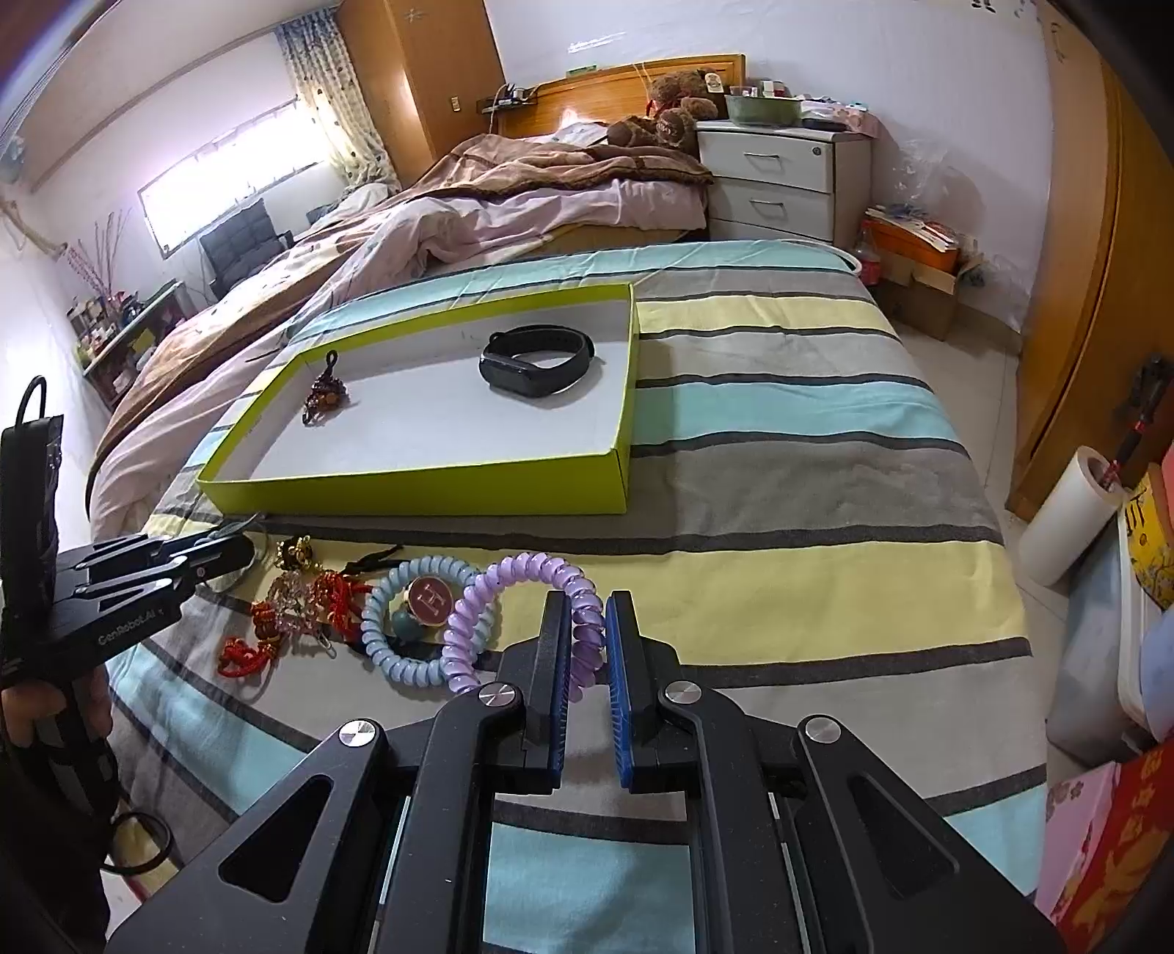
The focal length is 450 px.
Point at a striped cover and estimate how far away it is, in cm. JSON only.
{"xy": [808, 538], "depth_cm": 15.4}
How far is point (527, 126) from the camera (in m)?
1.708
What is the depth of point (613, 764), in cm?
11.8
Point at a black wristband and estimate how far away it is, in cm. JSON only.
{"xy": [503, 369], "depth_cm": 23.6}
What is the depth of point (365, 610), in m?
0.157
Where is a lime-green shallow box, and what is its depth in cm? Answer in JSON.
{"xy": [422, 439], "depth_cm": 23.8}
